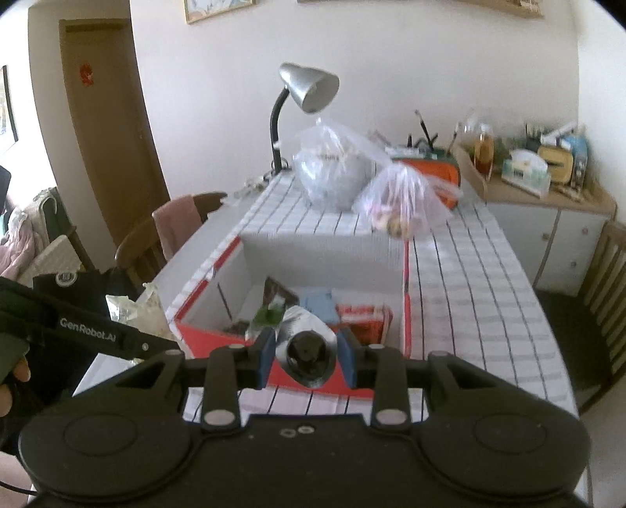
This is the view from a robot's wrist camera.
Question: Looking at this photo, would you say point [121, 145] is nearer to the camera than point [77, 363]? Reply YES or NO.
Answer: NO

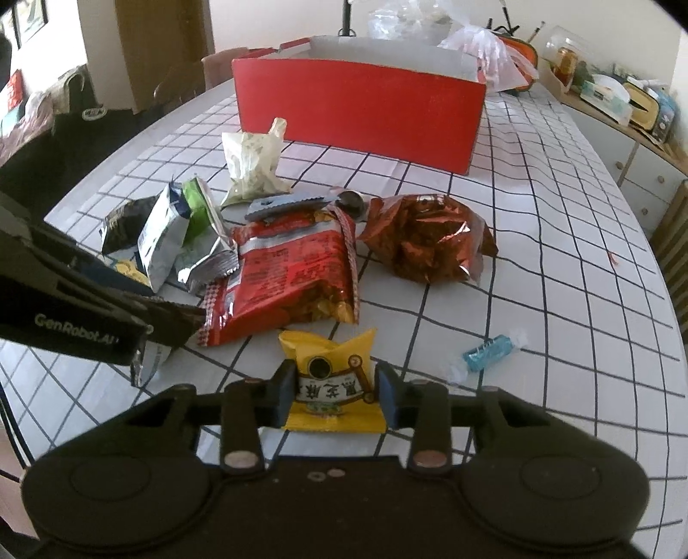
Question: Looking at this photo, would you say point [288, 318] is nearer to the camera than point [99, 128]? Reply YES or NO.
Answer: YES

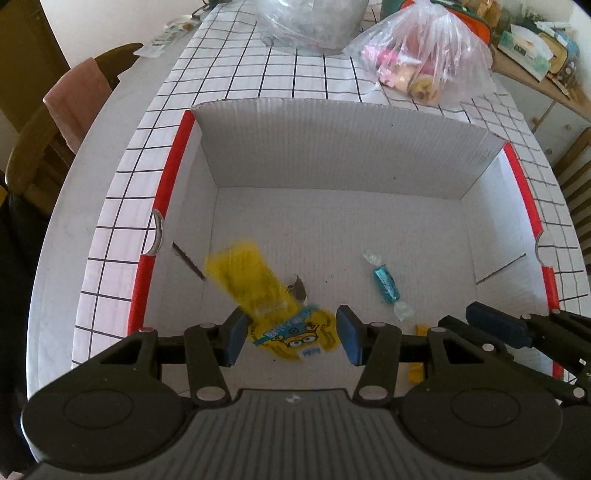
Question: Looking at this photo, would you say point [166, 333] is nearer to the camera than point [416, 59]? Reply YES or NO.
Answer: YES

